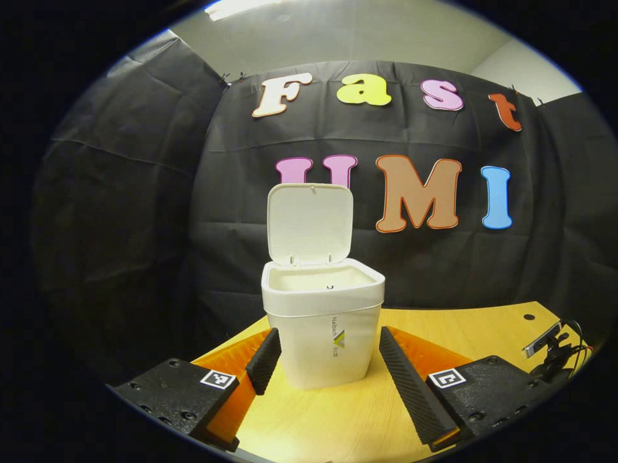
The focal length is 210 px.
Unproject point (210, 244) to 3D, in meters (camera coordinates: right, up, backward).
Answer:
(-0.442, -0.061, -0.830)

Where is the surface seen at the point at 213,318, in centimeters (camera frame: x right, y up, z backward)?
(-50.5, -49.9, -87.5)

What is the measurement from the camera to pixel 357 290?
0.273 metres

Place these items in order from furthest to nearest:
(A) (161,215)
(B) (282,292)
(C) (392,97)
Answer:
(A) (161,215) > (C) (392,97) > (B) (282,292)

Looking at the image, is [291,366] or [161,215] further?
[161,215]

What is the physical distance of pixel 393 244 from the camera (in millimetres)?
666

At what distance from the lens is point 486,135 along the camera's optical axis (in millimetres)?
460

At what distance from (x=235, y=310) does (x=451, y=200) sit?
104.2cm

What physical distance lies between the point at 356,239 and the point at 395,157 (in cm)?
35.4

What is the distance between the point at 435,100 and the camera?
53.2 cm

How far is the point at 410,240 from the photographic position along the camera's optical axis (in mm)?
643

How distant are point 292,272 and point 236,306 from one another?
59.8 cm

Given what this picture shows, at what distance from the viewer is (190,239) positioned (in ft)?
2.768

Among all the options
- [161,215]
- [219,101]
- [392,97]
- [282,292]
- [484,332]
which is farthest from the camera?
[219,101]

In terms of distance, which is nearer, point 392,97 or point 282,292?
point 282,292

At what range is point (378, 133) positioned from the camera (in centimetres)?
63.0

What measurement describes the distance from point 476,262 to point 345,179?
1.980 ft

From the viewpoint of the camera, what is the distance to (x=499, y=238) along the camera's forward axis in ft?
1.638

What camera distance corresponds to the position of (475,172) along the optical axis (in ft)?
1.699

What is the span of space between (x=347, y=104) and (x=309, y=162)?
32.7 cm

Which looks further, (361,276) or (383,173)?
(383,173)

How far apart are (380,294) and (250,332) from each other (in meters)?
0.423

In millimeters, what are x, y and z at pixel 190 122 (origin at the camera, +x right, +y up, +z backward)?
(-580, 575, -703)
